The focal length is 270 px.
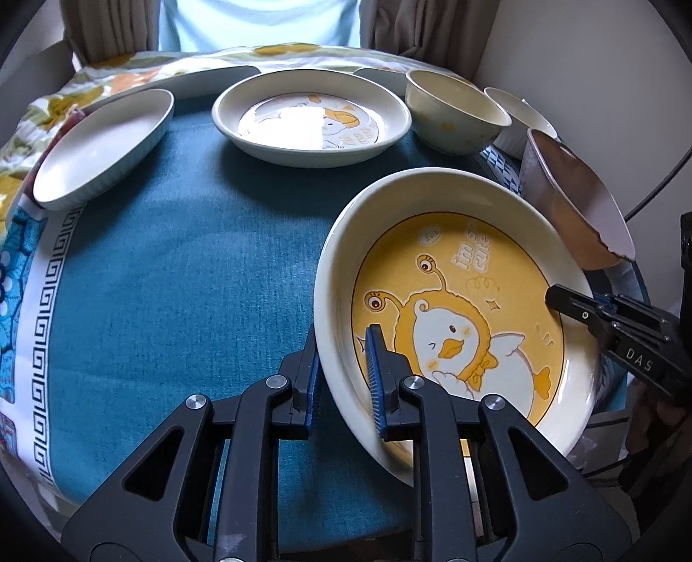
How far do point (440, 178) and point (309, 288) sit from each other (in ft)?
0.36

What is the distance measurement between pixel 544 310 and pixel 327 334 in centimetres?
16.1

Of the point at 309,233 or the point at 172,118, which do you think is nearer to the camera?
the point at 309,233

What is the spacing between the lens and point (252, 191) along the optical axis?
0.572 feet

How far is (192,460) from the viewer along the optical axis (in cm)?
4.3

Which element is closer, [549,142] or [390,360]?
[390,360]

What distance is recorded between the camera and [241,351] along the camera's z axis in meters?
0.12

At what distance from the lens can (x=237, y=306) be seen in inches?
5.24

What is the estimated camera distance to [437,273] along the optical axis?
15.5cm

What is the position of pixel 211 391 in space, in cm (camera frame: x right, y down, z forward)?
(-6.7, 6.3, 10.8)

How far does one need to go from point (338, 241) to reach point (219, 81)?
10.48 inches

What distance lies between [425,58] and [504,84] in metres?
0.42

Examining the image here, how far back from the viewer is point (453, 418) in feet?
0.20

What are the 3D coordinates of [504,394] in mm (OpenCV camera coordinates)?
(91, 75, 121)

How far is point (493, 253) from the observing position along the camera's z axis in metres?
0.17

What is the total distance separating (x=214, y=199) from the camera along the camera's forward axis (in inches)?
6.53

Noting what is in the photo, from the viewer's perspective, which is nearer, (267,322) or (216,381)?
(216,381)

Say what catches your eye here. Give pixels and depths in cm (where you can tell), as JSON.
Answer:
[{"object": "white bowl", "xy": [519, 116]}, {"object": "large cream plate", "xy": [454, 302], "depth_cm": 14.7}, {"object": "white oval dish", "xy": [103, 146]}, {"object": "teal tablecloth", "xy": [172, 281], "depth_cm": 13.2}, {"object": "cream bowl", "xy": [454, 113], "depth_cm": 17.9}, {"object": "smaller duck plate", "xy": [312, 121], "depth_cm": 22.2}]
